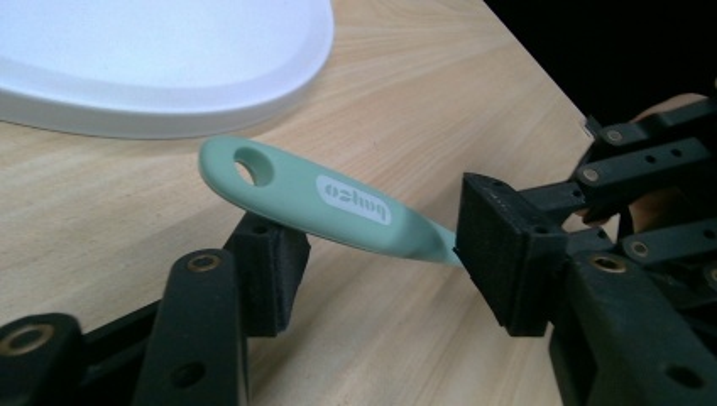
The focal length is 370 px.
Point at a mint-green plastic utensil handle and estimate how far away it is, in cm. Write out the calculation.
Location: (322, 202)
Edge pixels: (318, 236), (341, 174)
Apparent size = √((341 − 318)² + (236 − 174)²) = 66 px
True size ≈ 1.6 cm
Depth = focal length × true size ÷ apparent size = 370 × 1.6 ÷ 66 = 9.0 cm
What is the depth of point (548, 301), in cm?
8.0
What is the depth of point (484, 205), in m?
0.091
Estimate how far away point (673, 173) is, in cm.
13.4
